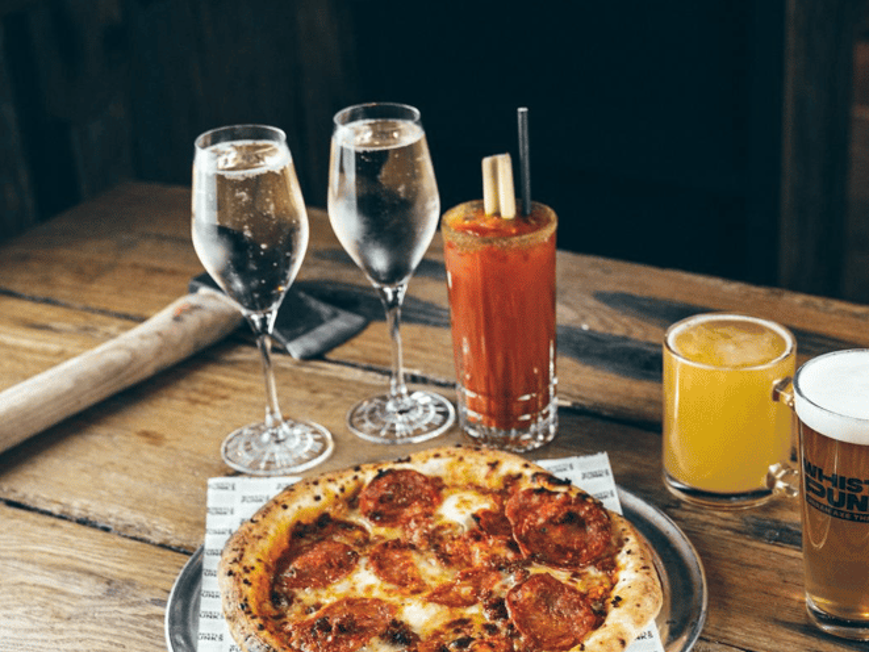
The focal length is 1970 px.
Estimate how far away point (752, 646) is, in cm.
119.7
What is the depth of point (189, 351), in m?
1.550
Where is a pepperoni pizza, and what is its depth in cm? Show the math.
Pixel: (437, 584)
Endpoints: (221, 593), (655, 580)
Size in the image = √((655 - 221)² + (593 - 580)²) = 434 px
Real size ≈ 26.3 cm
Depth = focal length · real size / size in the image = 1970 · 26.3 / 434 = 119.4 cm
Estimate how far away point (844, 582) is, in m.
1.195
